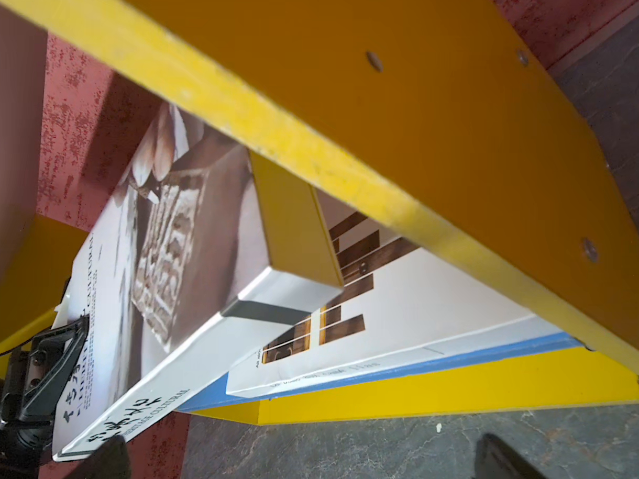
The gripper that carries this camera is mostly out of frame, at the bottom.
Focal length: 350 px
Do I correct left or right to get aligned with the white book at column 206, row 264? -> Left.
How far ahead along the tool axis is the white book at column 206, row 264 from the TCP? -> 6.7 centimeters.
